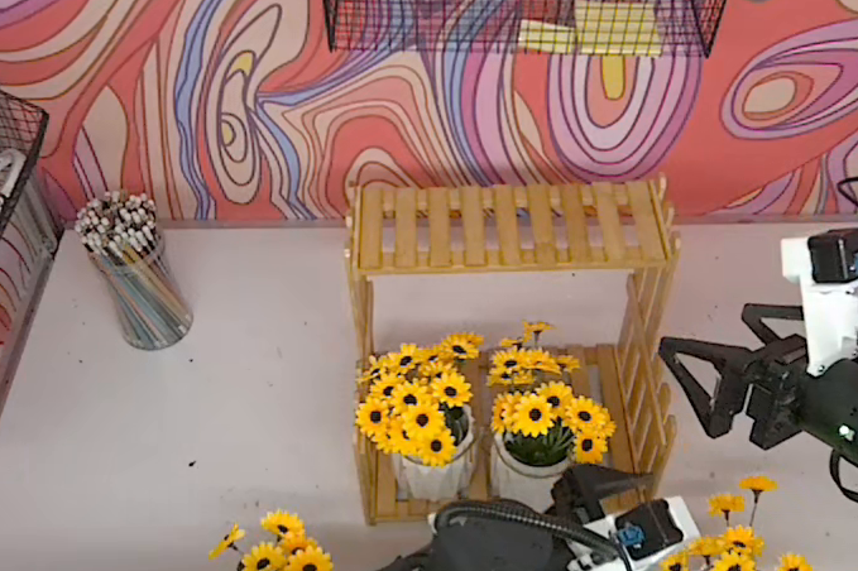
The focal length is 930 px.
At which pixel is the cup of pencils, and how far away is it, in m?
(134, 233), 0.964 m
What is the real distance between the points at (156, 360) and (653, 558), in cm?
68.7
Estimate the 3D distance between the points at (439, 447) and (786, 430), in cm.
32.5
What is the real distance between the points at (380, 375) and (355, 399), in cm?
3.2
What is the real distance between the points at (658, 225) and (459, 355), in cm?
21.8
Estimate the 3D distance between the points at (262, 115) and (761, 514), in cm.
73.7
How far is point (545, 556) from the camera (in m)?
0.576
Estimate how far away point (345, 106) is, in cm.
113.8
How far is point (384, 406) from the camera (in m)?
0.834
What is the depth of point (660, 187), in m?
0.861
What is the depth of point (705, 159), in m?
1.205
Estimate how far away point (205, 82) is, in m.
1.107
